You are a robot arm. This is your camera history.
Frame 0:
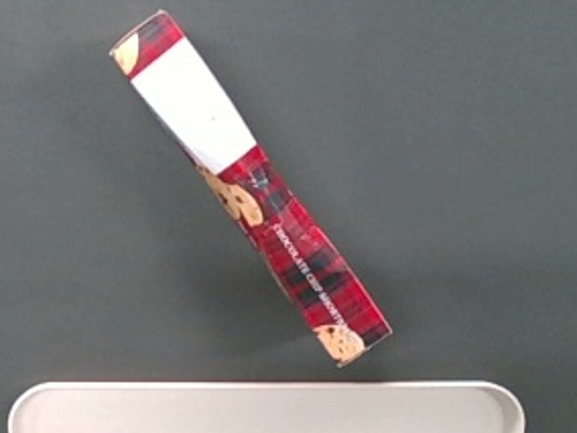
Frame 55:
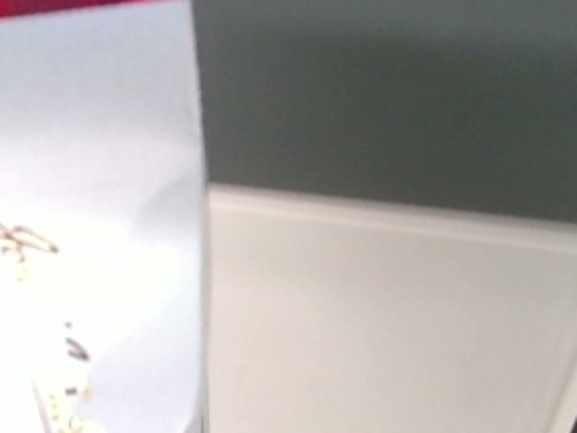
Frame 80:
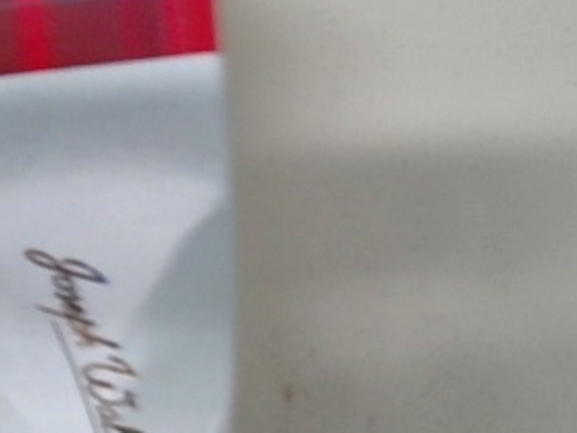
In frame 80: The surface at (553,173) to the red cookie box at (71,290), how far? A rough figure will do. about 11cm
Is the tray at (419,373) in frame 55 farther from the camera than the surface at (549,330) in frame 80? yes
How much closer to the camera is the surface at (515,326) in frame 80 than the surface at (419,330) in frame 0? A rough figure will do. 38cm
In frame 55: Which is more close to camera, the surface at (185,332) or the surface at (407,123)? the surface at (185,332)
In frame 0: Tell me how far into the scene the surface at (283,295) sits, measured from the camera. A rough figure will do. about 54cm
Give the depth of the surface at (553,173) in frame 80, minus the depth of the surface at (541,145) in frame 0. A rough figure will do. -38cm
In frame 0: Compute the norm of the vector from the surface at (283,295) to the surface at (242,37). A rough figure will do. about 17cm
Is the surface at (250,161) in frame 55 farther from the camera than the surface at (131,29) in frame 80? yes
